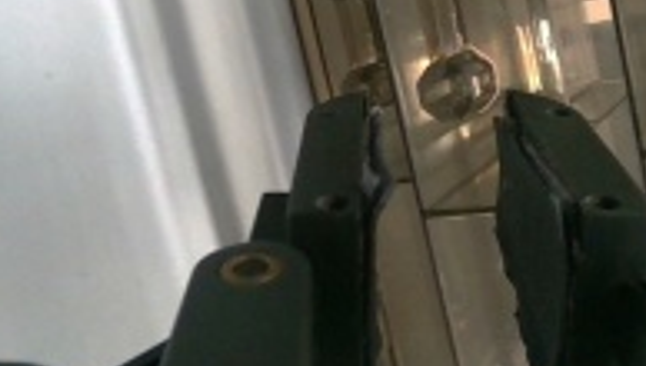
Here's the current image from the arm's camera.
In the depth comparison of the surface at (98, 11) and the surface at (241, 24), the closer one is the surface at (98, 11).
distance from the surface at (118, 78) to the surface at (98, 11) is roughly 1.2 cm
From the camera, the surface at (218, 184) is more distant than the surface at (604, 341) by 7.2 cm.
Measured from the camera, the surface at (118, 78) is 13.0 cm away.
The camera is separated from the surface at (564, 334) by 7.6 cm.
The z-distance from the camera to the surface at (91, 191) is 12.5 cm.
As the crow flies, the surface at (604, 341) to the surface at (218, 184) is 8.9 cm.
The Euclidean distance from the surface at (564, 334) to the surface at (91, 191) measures 8.2 cm.
